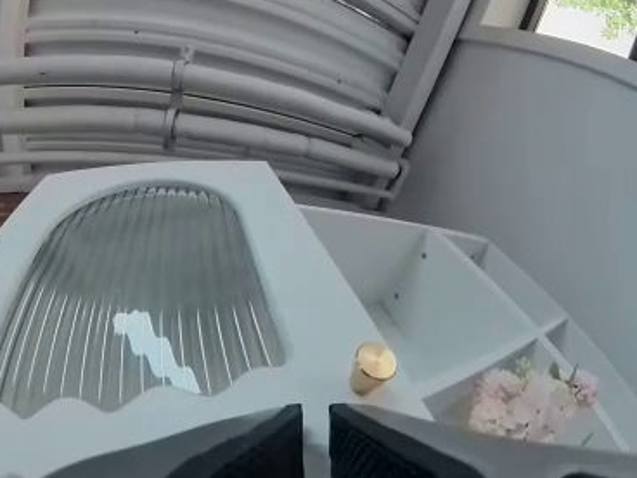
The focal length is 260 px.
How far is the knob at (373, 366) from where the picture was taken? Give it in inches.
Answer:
4.7 inches
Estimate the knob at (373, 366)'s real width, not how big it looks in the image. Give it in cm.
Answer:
2.1 centimetres
